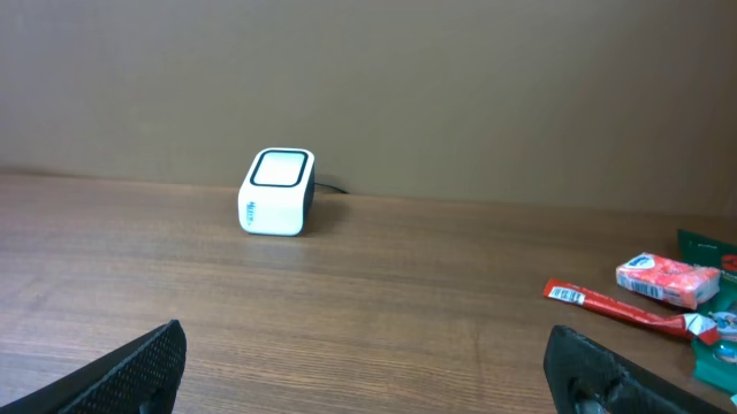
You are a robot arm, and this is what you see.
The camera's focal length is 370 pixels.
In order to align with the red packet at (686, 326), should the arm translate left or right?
Right.
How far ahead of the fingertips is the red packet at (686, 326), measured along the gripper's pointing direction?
Around 0.193 metres.
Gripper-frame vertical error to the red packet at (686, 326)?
0.170 metres down.
